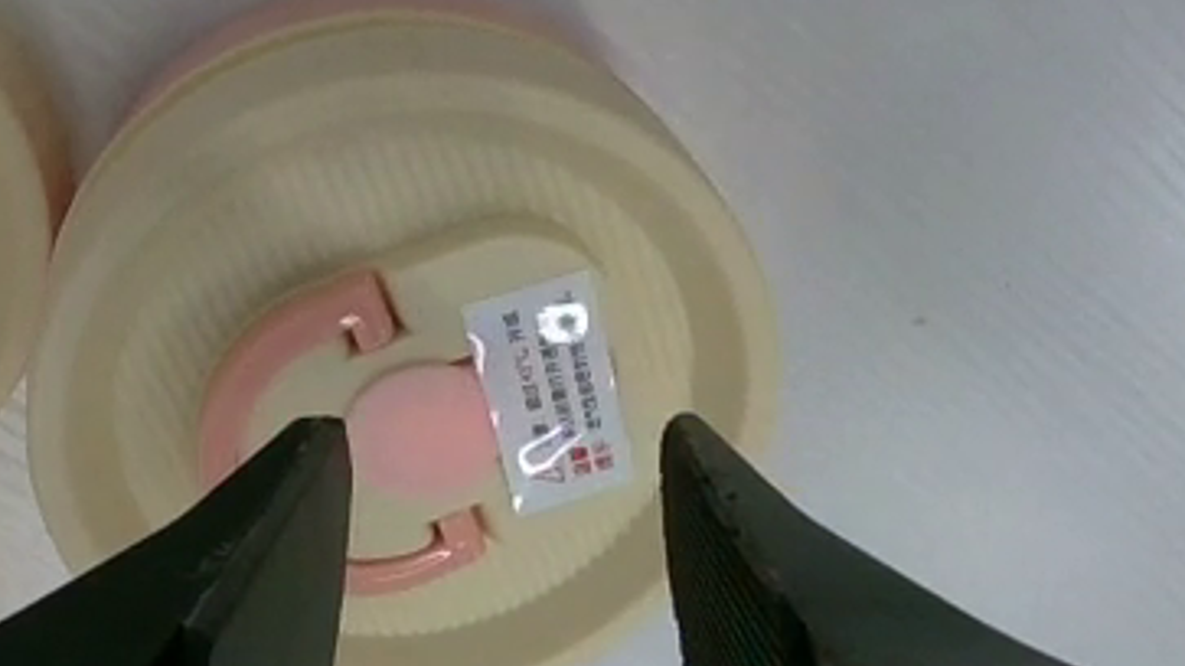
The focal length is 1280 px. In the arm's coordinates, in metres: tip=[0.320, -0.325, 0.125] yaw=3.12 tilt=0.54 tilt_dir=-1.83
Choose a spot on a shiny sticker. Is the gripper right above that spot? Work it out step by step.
Shiny sticker: at (553, 386)
Spot straight below the gripper: (459, 315)
Error right in the image ≈ 0.014 m
Error up in the image ≈ -0.013 m
Image right, in the arm's axes = (cos(yaw), sin(yaw)) = (cos(3.12), sin(3.12)) = (-1.000, 0.022)
Image up, in the arm's axes = (-sin(yaw), cos(yaw)) = (-0.022, -1.000)
Move = error right × image right + error up × image up = 0.014 × (-1.000, 0.022) + (-0.013) × (-0.022, -1.000) = (-0.014, 0.013) m
New position = tip + move = (0.320, -0.325) + (-0.014, 0.013) = (0.306, -0.312) m
Distance to move = √((-0.014)² + 0.013²) = 0.019 m
Lined up (within 0.02 m)? 0.019 < 0.02, so yes
